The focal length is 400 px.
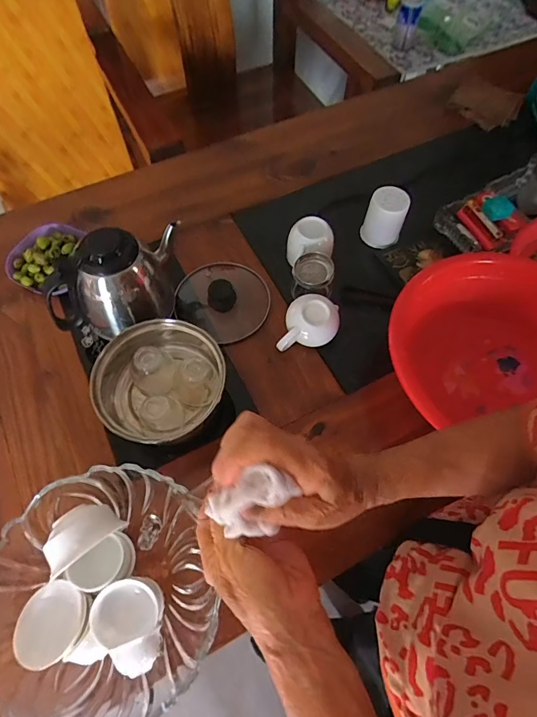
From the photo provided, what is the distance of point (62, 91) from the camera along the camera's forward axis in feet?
4.322

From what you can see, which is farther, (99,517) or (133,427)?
(133,427)

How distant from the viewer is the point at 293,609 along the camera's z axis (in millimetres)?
267

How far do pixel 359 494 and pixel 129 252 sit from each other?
415 mm

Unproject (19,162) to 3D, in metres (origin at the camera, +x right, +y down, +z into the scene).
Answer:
(-0.875, -0.689, 1.414)

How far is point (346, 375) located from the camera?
0.589 meters

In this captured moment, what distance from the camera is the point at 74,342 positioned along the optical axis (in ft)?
2.001

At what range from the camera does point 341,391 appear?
58.2cm

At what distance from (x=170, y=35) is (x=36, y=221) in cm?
89.2

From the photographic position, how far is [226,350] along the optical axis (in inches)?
24.17

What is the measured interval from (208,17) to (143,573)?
1.383 m

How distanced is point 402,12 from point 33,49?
1.078 meters

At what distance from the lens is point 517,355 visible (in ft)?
1.947

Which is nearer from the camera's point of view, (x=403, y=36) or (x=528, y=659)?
(x=528, y=659)

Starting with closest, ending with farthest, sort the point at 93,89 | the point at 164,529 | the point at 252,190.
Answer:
the point at 164,529 < the point at 252,190 < the point at 93,89

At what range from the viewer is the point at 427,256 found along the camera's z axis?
0.649 meters

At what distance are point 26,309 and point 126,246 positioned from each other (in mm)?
226

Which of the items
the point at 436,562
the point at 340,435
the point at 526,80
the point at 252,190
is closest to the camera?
the point at 436,562

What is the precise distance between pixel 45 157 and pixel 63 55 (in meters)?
0.325

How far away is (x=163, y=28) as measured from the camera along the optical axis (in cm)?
123.2

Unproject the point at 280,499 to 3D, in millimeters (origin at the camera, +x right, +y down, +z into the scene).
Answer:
(8, 92, 263)

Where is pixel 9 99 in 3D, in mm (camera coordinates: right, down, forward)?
(-807, -808, 1255)
